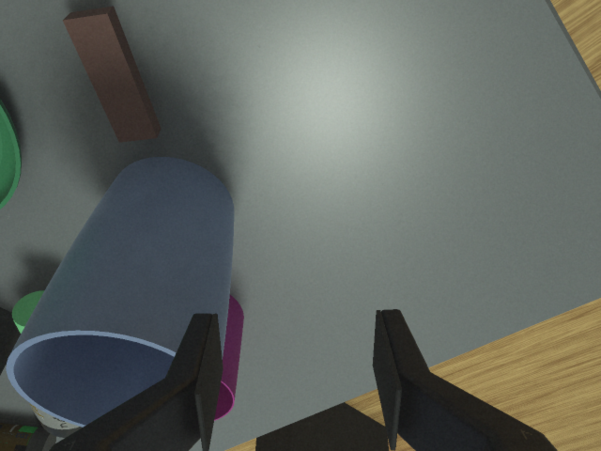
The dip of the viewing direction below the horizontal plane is 47 deg.
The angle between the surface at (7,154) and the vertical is 67 deg.
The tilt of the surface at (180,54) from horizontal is 0 deg.
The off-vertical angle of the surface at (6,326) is 0 deg.
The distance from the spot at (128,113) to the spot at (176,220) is 2.4 inches.
